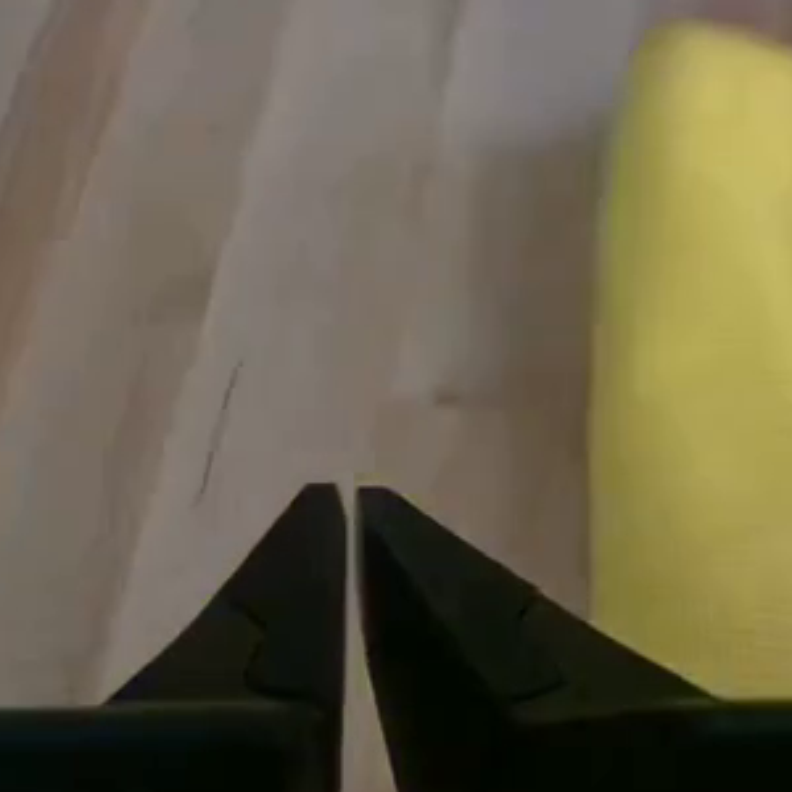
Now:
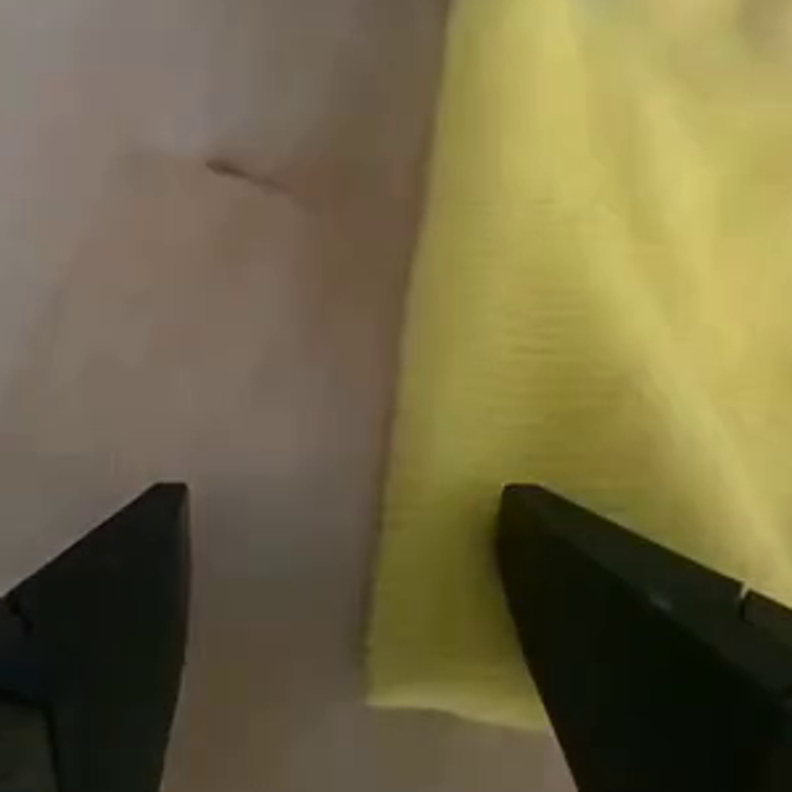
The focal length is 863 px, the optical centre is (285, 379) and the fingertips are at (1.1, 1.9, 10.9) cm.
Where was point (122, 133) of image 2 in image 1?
[377, 383]
